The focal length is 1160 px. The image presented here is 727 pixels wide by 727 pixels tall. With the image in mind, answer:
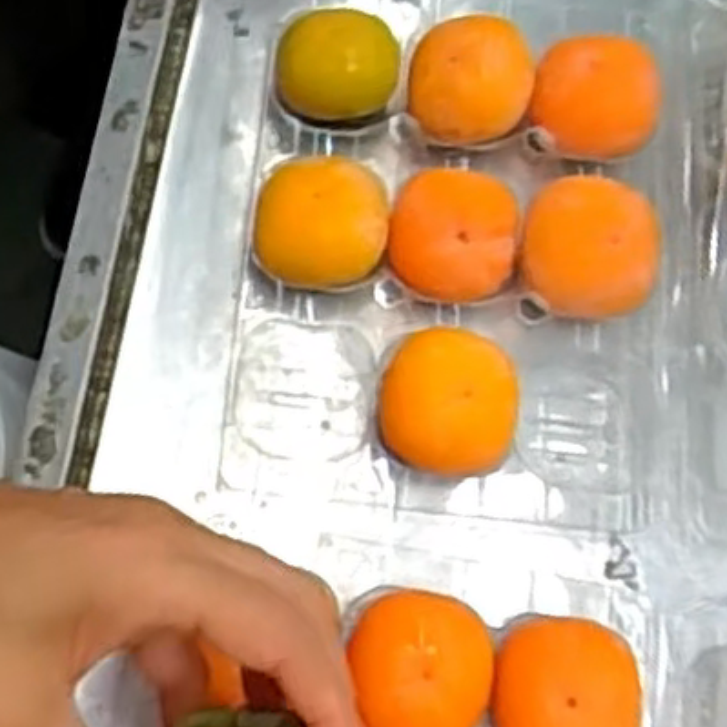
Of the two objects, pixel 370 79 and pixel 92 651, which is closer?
pixel 92 651

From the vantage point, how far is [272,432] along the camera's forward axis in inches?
18.48

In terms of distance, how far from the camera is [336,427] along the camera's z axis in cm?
47.4

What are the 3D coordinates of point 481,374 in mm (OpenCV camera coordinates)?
(44, 4, 437)

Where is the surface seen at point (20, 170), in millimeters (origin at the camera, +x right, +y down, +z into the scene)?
(-389, -219, 1285)

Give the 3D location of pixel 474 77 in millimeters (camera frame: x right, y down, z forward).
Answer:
(45, -115, 460)

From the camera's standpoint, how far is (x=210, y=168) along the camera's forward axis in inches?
19.36

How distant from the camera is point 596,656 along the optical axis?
42.1 cm

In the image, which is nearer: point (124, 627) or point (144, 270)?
point (124, 627)

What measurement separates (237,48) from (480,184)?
133 millimetres

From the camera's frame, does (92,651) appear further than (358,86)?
No

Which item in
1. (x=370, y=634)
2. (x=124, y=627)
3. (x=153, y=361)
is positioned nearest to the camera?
(x=124, y=627)

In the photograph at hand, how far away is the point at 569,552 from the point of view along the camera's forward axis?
466 mm

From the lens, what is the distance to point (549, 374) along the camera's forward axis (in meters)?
0.478

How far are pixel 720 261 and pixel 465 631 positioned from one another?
17.1cm

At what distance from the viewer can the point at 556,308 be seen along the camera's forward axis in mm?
467

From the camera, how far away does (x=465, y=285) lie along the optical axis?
469 mm

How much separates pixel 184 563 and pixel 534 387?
23.3 cm

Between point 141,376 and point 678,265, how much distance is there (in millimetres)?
225

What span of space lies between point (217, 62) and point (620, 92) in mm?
174

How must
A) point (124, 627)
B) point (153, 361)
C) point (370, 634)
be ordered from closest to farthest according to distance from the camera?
point (124, 627) → point (370, 634) → point (153, 361)

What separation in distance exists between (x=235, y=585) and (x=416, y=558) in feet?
0.574

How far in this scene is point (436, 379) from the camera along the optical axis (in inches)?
17.12
